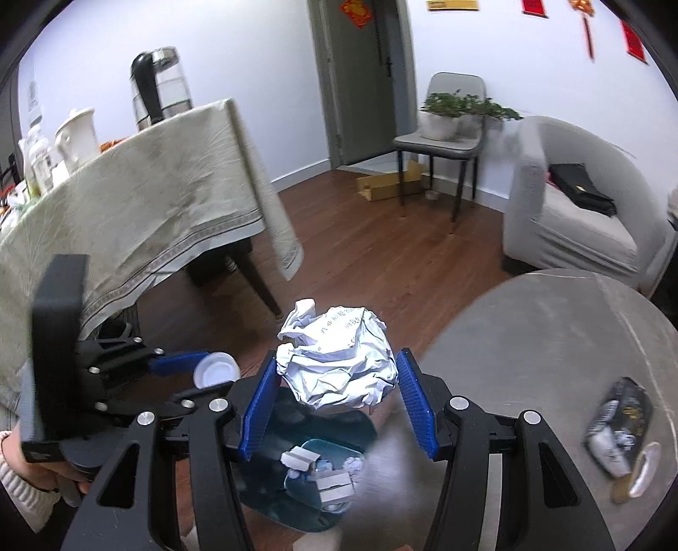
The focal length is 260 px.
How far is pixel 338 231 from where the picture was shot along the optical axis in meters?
1.333

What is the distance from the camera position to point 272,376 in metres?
0.104

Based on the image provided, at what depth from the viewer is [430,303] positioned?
2.932ft

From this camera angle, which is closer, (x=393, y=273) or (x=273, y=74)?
(x=393, y=273)

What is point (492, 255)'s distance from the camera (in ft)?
3.442

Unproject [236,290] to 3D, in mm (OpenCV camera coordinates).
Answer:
(-449, 18, 1084)

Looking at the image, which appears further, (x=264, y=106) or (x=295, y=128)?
(x=295, y=128)

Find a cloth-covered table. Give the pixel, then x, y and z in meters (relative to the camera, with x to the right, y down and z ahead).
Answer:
(140, 203), at (-0.348, -0.145, 0.342)

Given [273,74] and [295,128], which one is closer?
[273,74]

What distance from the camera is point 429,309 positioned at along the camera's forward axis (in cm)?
87.6

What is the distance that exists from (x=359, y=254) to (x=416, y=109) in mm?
1083

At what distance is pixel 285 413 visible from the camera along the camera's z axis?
0.482m

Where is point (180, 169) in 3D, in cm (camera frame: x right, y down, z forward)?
(-28.4, -20.9, 37.2)

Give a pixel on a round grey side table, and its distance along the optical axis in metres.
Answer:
(551, 339), 0.162 metres

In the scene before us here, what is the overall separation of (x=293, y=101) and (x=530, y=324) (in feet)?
6.934

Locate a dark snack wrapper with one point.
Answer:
[623,424]

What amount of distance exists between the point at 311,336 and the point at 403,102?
3.057 m

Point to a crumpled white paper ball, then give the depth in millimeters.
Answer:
(339, 364), 104 millimeters

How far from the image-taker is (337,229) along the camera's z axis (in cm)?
135.2

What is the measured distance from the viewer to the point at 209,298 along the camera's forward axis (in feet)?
3.483

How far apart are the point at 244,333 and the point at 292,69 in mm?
1904

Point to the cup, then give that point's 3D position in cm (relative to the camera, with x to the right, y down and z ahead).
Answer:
[216, 368], at (-11.1, 7.5, 21.0)
